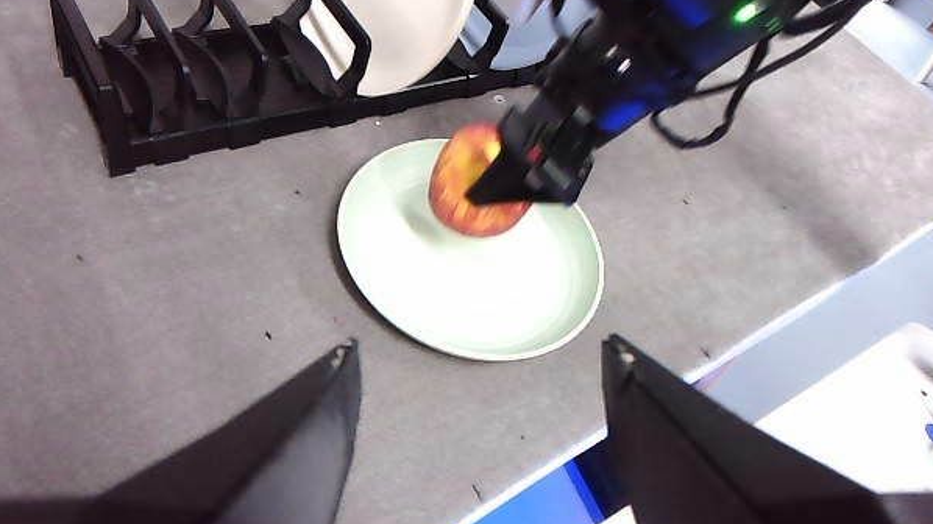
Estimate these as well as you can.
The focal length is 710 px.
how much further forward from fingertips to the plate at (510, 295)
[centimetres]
36 centimeters
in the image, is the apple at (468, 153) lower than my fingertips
No
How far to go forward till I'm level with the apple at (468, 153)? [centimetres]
35 centimeters
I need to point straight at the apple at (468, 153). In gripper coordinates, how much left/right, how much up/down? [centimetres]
Left by 1 centimeter, then down by 5 centimeters
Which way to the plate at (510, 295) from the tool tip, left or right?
Right
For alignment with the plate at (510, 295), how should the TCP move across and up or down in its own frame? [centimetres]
Right by 2 centimeters, then down by 16 centimeters
